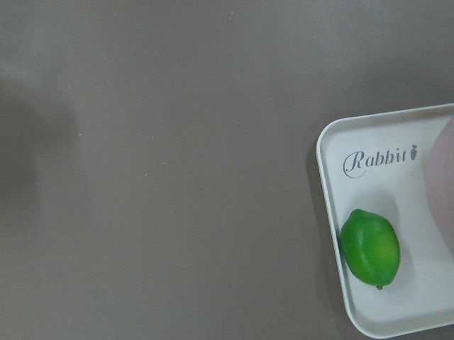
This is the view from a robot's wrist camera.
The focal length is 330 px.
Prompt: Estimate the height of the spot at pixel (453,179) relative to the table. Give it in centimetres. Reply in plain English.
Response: It's 7.0 centimetres up.

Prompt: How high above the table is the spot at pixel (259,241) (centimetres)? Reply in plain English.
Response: It's 0.0 centimetres up.

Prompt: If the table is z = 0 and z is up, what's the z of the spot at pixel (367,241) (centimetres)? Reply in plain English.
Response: Its height is 4.4 centimetres.

